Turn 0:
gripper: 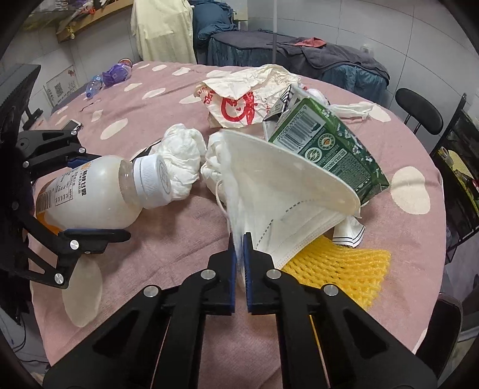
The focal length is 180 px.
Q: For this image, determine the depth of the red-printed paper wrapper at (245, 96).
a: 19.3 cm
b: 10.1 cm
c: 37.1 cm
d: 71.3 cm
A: a
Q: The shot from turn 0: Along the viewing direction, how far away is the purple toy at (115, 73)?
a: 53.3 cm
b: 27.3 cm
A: a
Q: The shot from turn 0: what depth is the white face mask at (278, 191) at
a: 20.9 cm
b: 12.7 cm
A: b
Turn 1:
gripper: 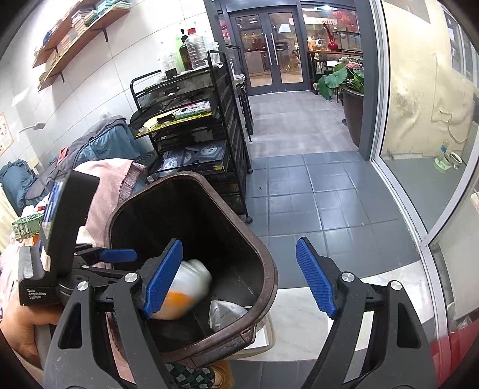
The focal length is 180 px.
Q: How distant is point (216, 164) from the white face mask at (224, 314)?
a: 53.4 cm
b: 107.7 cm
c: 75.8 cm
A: a
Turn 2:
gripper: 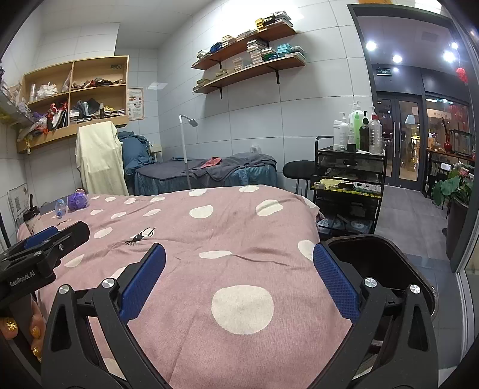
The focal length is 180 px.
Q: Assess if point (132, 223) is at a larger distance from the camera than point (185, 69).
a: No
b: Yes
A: a
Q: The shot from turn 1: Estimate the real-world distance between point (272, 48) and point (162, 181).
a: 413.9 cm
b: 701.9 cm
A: a
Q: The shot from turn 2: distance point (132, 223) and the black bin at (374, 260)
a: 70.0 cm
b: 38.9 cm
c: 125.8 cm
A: a
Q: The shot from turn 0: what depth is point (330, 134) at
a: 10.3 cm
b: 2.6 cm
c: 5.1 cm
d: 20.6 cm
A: a
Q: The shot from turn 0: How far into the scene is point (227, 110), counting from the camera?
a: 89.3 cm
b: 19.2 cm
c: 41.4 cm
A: b
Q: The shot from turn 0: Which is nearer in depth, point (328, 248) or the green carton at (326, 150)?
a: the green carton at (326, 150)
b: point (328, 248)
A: a
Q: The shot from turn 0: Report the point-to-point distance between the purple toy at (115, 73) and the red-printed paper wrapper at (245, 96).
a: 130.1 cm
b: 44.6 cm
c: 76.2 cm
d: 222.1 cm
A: c
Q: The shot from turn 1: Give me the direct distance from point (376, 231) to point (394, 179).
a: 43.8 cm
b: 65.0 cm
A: a
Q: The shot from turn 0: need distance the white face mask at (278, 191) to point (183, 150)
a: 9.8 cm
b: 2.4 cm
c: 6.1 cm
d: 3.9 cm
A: a
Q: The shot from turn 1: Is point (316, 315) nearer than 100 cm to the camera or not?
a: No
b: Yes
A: b
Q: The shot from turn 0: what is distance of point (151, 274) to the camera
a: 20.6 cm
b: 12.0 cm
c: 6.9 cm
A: b
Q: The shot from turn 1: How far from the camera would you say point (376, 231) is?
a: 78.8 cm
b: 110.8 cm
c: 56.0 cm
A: a
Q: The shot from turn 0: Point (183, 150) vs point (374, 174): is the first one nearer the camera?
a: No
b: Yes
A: a
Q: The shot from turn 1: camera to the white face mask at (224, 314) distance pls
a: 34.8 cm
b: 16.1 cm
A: a
